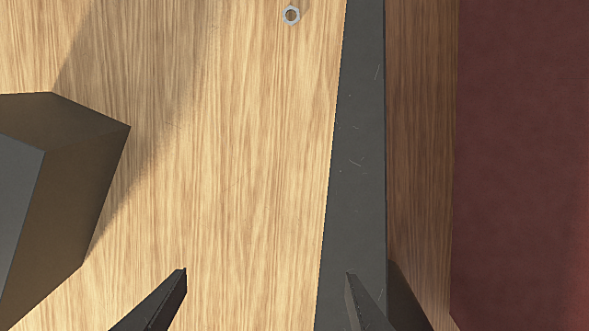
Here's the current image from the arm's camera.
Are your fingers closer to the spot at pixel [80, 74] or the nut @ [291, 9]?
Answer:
the nut @ [291, 9]
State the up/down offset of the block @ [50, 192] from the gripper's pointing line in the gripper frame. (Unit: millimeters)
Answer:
30 millimetres up
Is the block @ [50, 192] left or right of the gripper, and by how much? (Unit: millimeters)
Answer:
100 millimetres left
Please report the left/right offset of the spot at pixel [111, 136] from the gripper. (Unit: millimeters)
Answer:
92 millimetres left
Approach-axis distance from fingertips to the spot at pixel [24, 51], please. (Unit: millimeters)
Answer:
93 millimetres
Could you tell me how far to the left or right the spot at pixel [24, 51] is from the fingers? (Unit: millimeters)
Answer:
150 millimetres left
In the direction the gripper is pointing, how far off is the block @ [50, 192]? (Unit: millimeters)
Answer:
26 millimetres
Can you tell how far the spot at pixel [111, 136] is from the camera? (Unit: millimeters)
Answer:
207 millimetres
